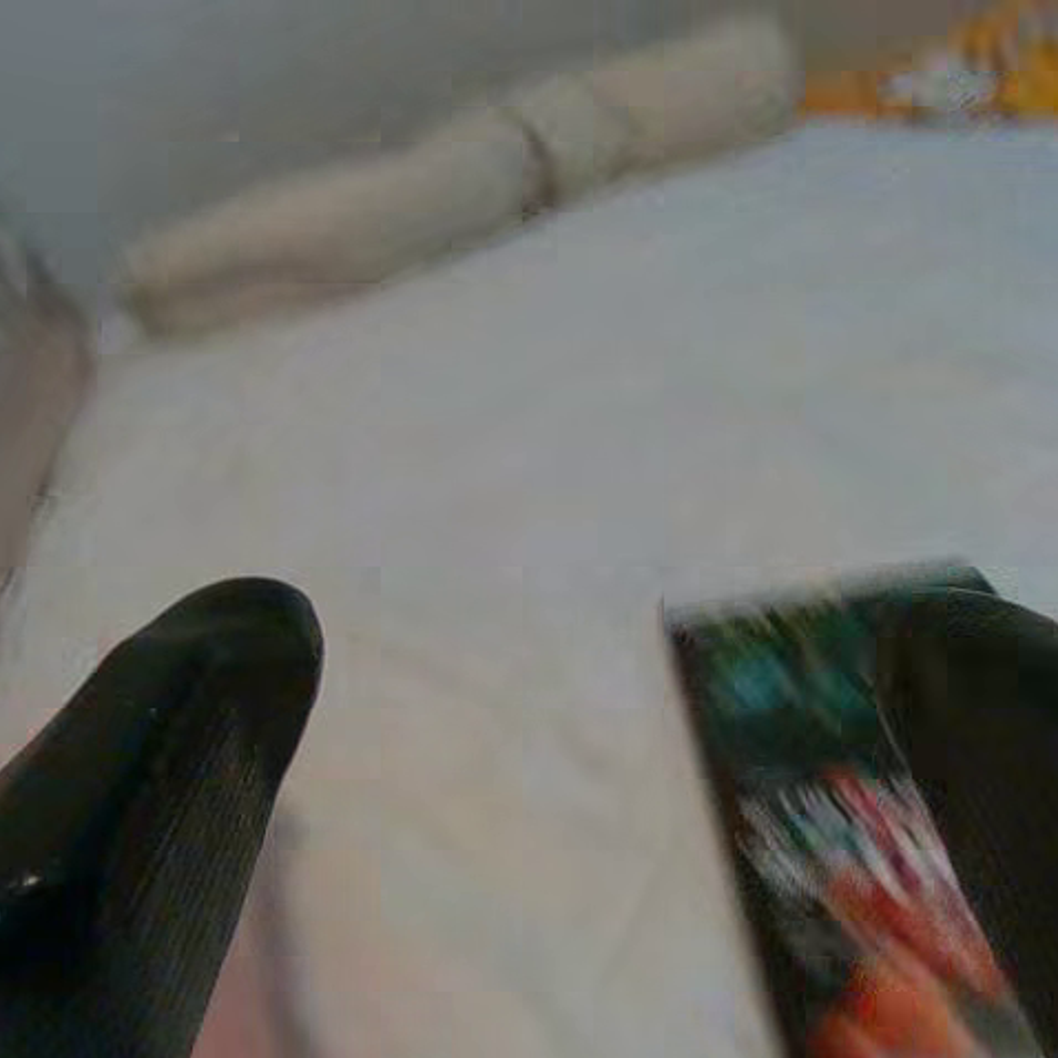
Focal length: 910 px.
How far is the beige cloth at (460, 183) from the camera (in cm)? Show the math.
True size ≈ 13.4 cm
Opposite edges: (439, 126), (481, 238)
Apparent size = √((481 - 439)² + (238 - 126)²) = 120 px
Depth = focal length × true size / apparent size = 910 × 13.4 / 120 = 101.6 cm
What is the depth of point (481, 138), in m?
0.992
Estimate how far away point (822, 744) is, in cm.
34.3
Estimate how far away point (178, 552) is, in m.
0.615
